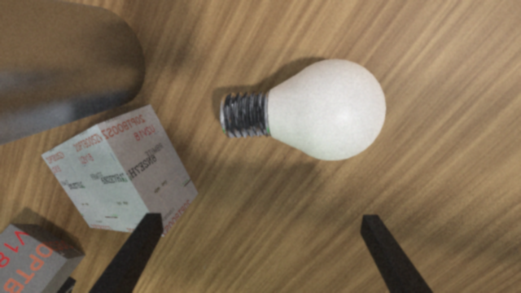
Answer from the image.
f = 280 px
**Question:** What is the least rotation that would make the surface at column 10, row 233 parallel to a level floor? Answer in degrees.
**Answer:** 44

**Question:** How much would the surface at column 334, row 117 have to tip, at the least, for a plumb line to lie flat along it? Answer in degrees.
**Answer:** 84

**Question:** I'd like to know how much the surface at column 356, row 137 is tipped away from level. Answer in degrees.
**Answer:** 30

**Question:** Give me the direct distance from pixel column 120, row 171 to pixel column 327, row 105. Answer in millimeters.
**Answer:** 118

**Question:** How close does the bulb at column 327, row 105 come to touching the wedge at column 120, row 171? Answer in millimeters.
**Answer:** 56

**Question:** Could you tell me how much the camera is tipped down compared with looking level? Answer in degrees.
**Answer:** 66

